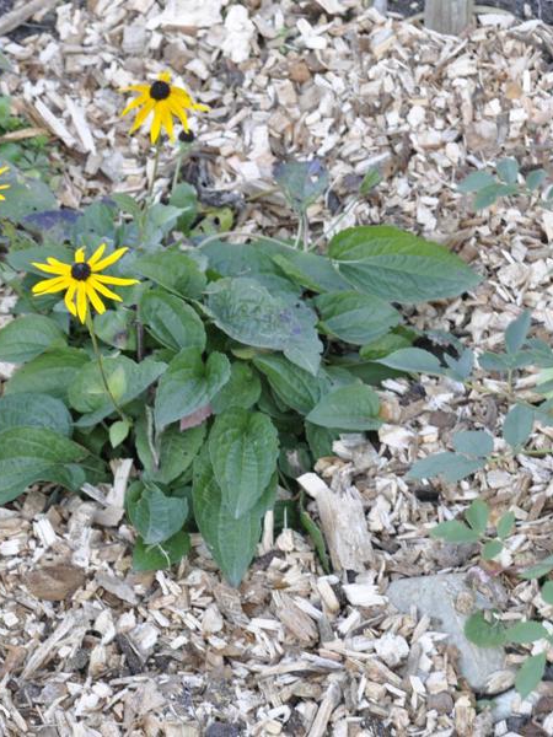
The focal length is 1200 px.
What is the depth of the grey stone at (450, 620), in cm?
252.1
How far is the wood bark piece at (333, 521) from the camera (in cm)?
270.1
